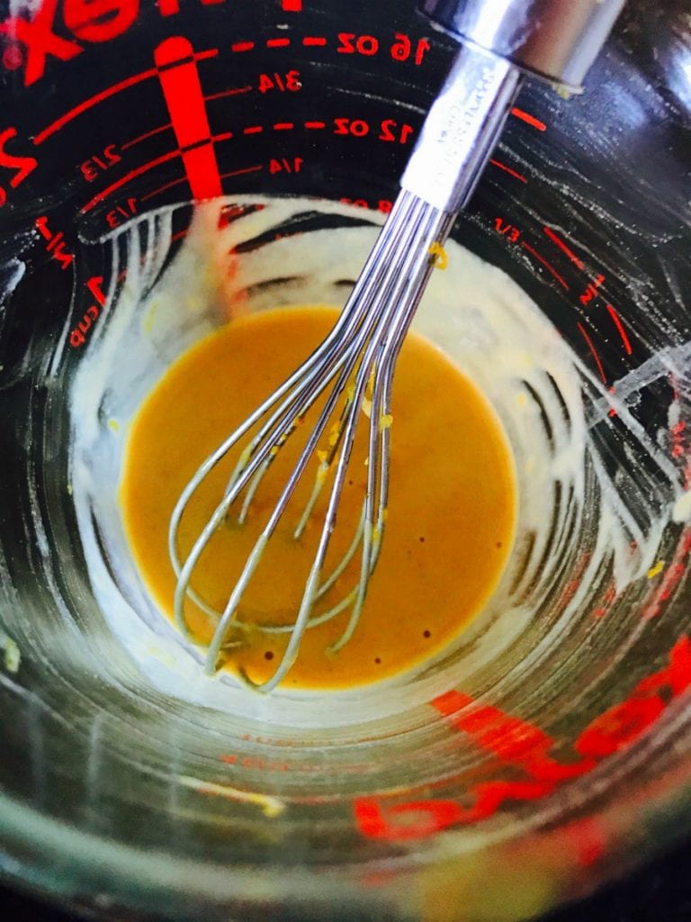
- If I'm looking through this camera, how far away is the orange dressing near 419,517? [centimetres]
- approx. 26 centimetres
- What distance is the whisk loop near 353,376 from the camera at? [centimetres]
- approx. 23 centimetres
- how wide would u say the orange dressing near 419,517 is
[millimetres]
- approx. 84 millimetres
